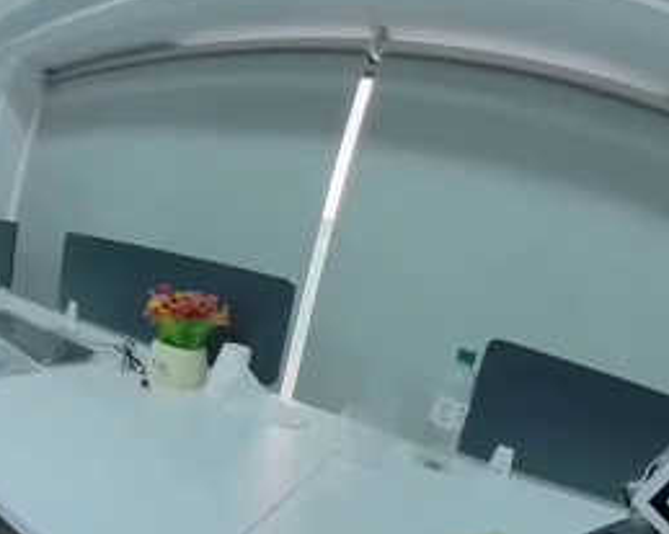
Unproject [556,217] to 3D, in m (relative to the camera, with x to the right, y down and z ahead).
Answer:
(0.557, -0.151, 0.933)

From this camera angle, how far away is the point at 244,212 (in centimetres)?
127.0

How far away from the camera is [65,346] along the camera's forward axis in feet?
2.489

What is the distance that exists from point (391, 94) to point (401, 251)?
472 millimetres

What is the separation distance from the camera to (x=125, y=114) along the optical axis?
61.74 inches

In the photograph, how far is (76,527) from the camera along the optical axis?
280mm

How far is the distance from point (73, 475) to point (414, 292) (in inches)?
34.01

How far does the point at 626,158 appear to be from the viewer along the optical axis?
2.923 ft

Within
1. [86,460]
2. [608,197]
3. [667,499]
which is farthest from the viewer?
[608,197]

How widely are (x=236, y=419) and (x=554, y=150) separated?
997 mm

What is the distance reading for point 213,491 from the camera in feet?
1.313

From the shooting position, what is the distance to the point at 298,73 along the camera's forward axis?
1.279 meters

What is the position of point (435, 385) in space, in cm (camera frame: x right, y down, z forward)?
(26.6, 30.7, 97.3)

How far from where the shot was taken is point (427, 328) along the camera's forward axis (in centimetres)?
100.8

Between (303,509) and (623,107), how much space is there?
121.4 centimetres

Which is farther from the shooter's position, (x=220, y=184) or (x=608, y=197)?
(x=220, y=184)

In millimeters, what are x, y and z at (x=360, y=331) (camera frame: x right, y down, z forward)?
(70, 176, 1074)

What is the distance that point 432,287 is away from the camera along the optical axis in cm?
102.0

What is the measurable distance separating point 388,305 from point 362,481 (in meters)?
0.597

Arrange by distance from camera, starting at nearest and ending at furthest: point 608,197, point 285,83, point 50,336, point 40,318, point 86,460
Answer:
point 86,460, point 50,336, point 608,197, point 40,318, point 285,83

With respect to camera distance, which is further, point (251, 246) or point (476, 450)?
point (251, 246)

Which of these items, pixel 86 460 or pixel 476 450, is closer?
pixel 86 460

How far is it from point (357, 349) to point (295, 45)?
997 mm
